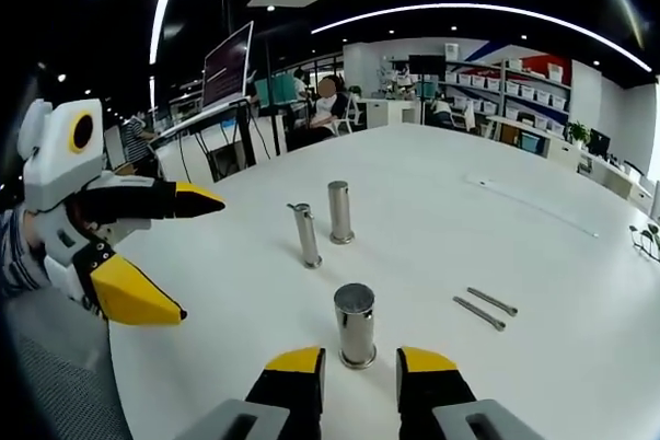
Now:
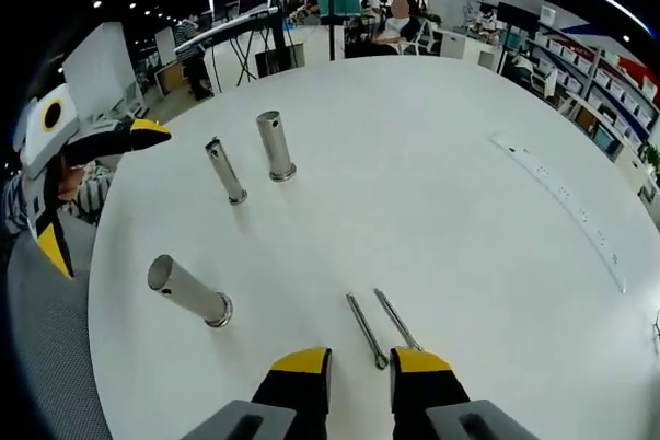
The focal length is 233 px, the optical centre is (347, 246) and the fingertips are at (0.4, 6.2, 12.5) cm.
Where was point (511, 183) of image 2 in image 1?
[495, 205]
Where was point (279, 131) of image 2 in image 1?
[346, 198]
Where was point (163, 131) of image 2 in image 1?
[216, 199]
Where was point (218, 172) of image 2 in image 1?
[301, 237]
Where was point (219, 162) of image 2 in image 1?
[306, 226]
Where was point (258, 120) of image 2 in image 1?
[330, 188]
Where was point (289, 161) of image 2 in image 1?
[349, 225]
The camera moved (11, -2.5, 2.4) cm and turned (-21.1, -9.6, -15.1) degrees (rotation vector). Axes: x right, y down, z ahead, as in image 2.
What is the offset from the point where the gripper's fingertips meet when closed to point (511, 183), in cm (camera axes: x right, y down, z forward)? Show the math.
Same point in image 1: (495, 205)
Lens distortion: significant, but it mostly cancels in the depth
With the camera's turn undone = (495, 205) rotated by (21.1, 9.6, 15.1) degrees = (601, 153)
Disparity in x = 601 − 511 = 90 px
Pixels from centre = 601 − 347 = 254 px
Depth = (focal length × move right − pixels from centre × move ahead) / disparity = (233 × 11 − 254 × 2.4) / 90 = (2563 − 609.6) / 90 = 1953.4 / 90 = 21.7 cm
Right of the camera ≈ 19.3 cm
Down from the camera ≈ -7.5 cm
From the fingertips = (right, down, depth) − fingertips = (19.3, -7.5, 21.7) − (0.4, 6.2, 12.5) = (18.9, -13.7, 9.2) cm
Would the fingertips close on that exact spot? no
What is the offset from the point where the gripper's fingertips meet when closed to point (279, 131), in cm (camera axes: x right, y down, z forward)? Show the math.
Same point in image 1: (346, 198)
Lens distortion: significant, but it mostly cancels in the depth
With the camera's turn undone = (346, 198) rotated by (21.1, 9.6, 15.1) degrees = (416, 103)
Disparity in x = 416 − 279 = 137 px
Pixels from centre = 416 − 347 = 69 px
Depth = (focal length × move right − pixels from centre × move ahead) / disparity = (233 × 11 − 69 × 2.4) / 137 = (2563 − 165.6) / 137 = 2397.4 / 137 = 17.5 cm
Right of the camera ≈ -5.8 cm
Down from the camera ≈ -9.9 cm
From the fingertips = (right, down, depth) − fingertips = (-5.8, -9.9, 17.5) − (0.4, 6.2, 12.5) = (-6.2, -16.1, 5.0) cm
Would the fingertips close on that exact spot? no
